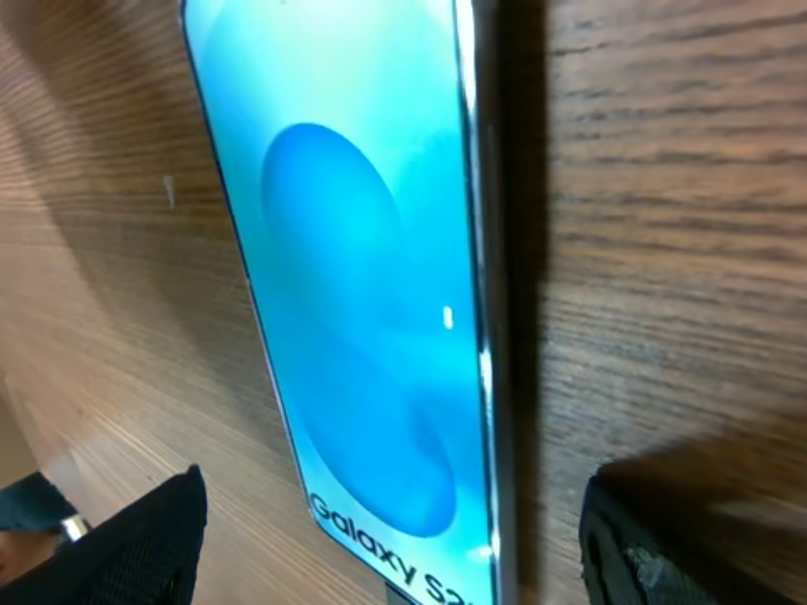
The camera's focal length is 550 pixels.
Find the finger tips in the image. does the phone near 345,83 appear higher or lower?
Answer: Higher.
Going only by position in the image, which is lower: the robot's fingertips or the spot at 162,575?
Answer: The spot at 162,575.
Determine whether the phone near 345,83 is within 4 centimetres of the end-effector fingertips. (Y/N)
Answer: N.
